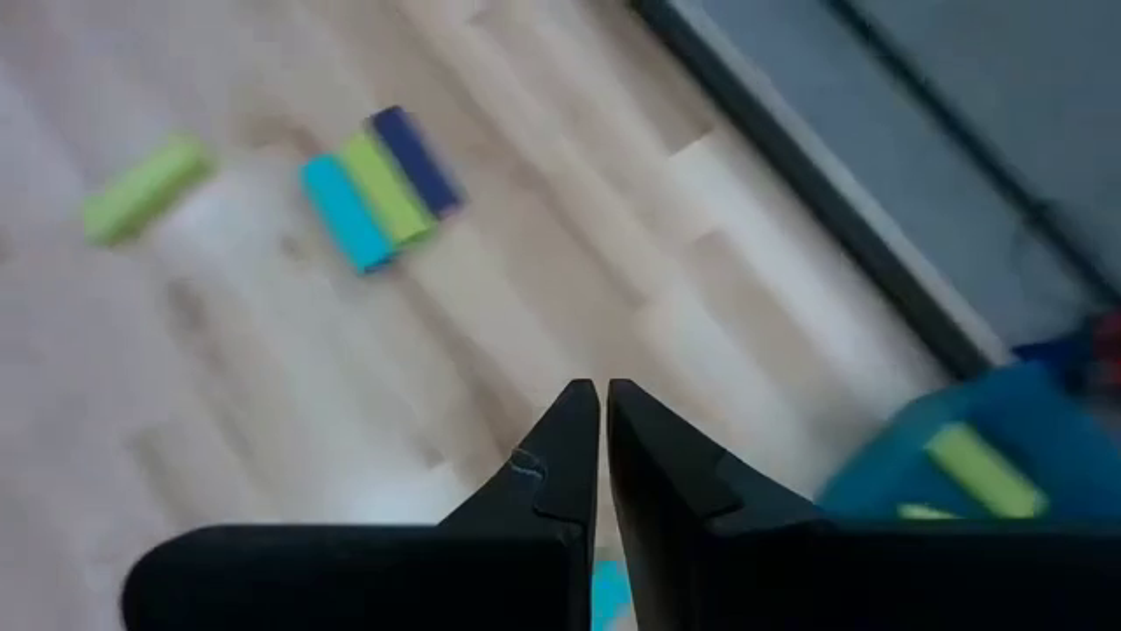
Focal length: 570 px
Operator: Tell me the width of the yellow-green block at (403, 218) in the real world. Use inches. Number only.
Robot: 1.1
